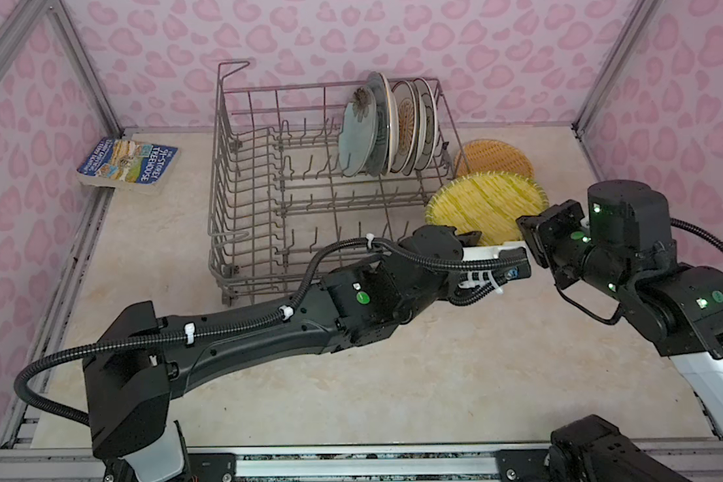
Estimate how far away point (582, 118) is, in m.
1.234
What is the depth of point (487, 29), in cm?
106.3
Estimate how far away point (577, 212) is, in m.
0.600
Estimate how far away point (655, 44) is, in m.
1.011
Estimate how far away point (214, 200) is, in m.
0.903
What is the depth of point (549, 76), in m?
1.153
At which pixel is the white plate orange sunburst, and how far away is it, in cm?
(408, 120), 96.6 cm
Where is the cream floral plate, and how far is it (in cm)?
(423, 91), 97.8 cm
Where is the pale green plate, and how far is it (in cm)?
(358, 125), 107.9 cm
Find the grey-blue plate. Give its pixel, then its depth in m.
(378, 81), 0.957 m
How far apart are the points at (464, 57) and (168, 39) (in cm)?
66.3
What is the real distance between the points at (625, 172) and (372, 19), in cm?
67.4
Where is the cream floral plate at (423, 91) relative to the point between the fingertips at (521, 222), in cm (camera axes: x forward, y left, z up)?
27.6, 8.5, 23.3
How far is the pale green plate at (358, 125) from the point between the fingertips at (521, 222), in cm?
46.4
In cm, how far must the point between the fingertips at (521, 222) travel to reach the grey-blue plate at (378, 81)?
39.8
